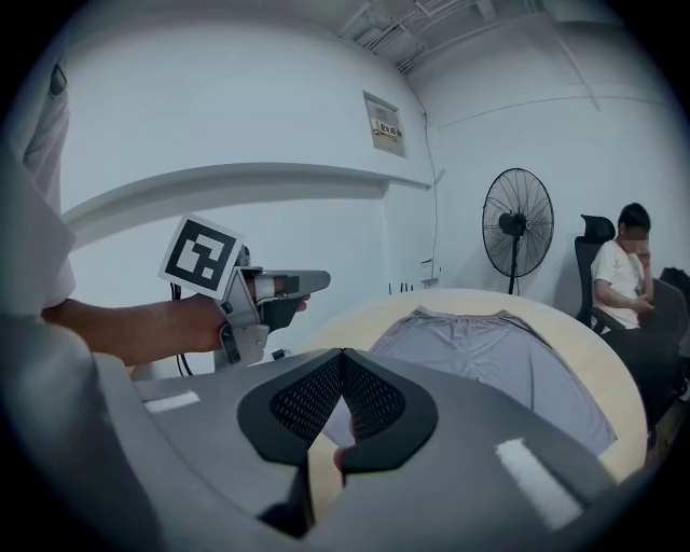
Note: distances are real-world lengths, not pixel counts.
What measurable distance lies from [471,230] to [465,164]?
0.657m

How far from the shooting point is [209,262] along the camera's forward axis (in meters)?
0.116

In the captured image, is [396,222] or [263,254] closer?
[263,254]

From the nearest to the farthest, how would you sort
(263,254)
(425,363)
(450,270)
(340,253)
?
(425,363) < (263,254) < (340,253) < (450,270)

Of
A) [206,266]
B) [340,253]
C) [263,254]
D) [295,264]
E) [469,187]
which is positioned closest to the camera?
[206,266]

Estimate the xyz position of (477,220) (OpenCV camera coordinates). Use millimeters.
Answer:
(1264, -475, 1292)

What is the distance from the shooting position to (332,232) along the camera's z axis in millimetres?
1047

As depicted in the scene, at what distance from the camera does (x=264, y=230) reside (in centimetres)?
79.8

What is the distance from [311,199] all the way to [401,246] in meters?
0.835

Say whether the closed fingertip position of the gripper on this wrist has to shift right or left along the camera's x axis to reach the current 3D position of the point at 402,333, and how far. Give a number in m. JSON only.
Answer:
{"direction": "right", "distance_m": 0.182}

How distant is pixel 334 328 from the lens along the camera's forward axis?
563 millimetres

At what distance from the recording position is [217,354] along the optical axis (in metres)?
0.148

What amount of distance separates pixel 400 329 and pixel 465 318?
22.5 centimetres

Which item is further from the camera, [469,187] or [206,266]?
[469,187]

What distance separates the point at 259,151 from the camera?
606mm

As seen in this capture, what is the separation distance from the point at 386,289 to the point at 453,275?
0.847m

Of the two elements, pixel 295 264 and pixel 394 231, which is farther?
pixel 394 231

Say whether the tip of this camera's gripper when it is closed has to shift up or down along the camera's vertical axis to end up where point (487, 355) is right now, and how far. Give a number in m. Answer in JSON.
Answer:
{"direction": "down", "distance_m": 0.161}

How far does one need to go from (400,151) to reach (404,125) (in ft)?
1.101

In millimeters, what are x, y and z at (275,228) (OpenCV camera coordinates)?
(-389, -226, 830)

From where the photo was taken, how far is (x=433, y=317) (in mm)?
517

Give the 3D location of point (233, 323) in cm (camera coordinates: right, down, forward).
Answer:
(-11.0, 5.3, 13.5)

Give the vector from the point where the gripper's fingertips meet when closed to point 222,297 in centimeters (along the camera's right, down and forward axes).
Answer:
(-10.1, -2.9, 1.4)

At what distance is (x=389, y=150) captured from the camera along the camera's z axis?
1.118m

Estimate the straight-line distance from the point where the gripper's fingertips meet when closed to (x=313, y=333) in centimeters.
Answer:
48.2

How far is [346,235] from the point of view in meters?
1.113

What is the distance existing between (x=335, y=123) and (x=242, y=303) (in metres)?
1.154
